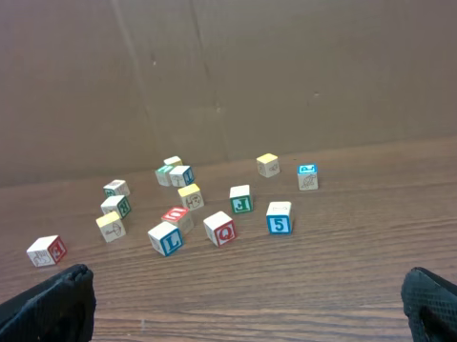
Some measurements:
Operator: Which way should I slide the crop box to centre the acorn-marked cube at column 47, row 251, right or left?
Robot: left
Operator: If the image were flipped left-to-right, on which side of the blue-marked cube at column 280, row 218 would the acorn-marked cube at column 47, row 251 be, left or right?
Robot: right
Operator: After turning the printed photo 360 degrees, which side of the blue-marked cube at column 280, row 218 is the yellow-faced cube at column 192, row 198 on, right or left?
Robot: left
